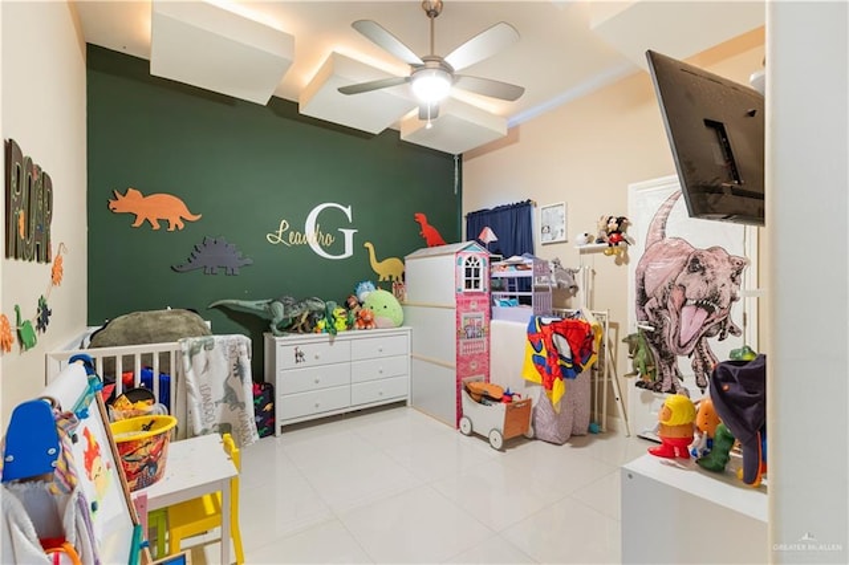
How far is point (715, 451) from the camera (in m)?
1.043
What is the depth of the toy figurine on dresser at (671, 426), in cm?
113.1
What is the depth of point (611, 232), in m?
3.082
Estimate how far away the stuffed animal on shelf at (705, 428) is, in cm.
111.7
